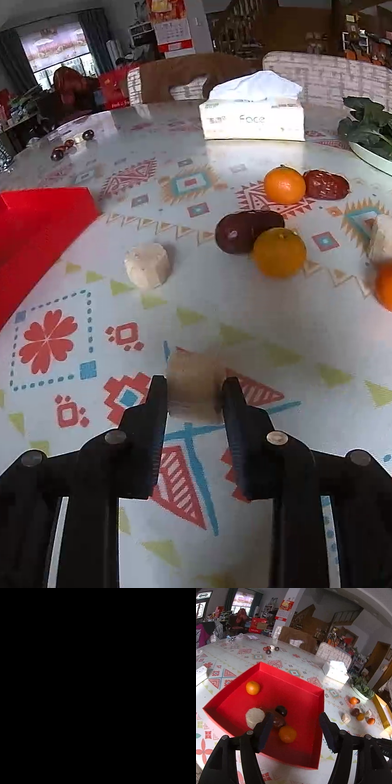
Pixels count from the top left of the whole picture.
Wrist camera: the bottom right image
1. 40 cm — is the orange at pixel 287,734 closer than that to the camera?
yes
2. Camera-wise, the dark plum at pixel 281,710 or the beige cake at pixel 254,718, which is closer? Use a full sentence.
Comparing how far the dark plum at pixel 281,710 and the beige cake at pixel 254,718 are from the camera, the nearer is the beige cake.
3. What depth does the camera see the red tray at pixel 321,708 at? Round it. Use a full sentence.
Measured from the camera, the red tray at pixel 321,708 is 24 cm away.
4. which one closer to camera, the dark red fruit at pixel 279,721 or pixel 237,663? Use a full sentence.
The dark red fruit at pixel 279,721 and pixel 237,663 differ in depth, and the closer of them is the dark red fruit at pixel 279,721.
